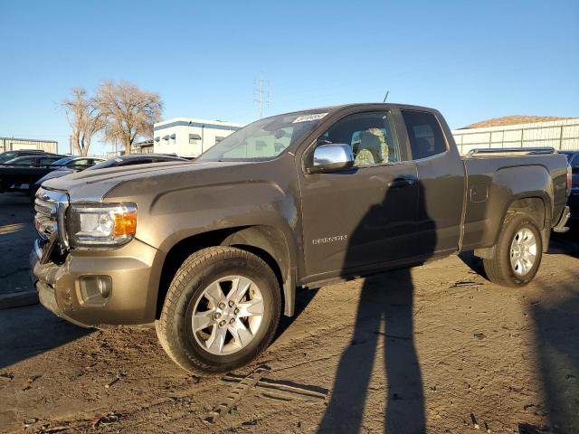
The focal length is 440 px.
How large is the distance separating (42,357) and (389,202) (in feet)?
10.1

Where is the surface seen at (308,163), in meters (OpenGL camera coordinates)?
(0.15, 0.42, -3.45)

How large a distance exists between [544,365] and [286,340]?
192 cm

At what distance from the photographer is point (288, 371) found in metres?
3.11

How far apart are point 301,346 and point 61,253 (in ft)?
6.26

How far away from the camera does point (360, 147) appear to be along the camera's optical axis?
400 centimetres

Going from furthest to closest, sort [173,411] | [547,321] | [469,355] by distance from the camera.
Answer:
[547,321]
[469,355]
[173,411]

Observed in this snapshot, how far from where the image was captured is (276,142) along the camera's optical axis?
3830 millimetres

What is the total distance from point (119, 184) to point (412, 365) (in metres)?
2.37

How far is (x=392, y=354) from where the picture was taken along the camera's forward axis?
3.31m

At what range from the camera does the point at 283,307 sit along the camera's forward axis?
3.63 metres

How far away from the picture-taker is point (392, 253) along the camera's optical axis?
392 centimetres

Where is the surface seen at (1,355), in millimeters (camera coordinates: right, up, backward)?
(-2241, -1080, -3400)

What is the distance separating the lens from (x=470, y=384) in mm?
2885

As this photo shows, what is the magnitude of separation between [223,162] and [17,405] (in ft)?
7.29

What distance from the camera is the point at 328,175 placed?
138 inches

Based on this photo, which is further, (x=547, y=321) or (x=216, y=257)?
(x=547, y=321)

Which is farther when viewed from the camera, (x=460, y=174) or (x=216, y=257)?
(x=460, y=174)

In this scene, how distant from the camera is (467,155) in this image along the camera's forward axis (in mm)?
5266

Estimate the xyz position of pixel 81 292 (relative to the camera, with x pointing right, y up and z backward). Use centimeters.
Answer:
(-132, -48, -279)

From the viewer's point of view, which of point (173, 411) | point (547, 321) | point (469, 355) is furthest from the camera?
point (547, 321)

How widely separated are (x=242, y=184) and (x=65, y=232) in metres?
1.21

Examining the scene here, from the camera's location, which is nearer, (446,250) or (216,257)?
(216,257)
